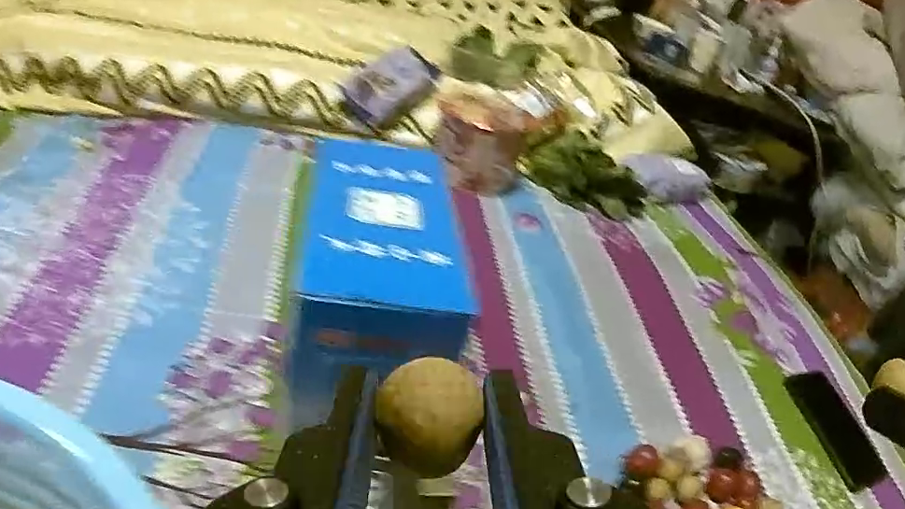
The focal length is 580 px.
From the viewpoint of this photo, the brown round fruit seen at (430, 428) is 0.106m away.
The range from the camera to the dark phone seen at (836, 440) is 0.466m.
In reality, the brown round fruit seen at (430, 428) is 0.022m wide.
From the lens, the striped bedspread seen at (83, 262) is about 0.480m away.
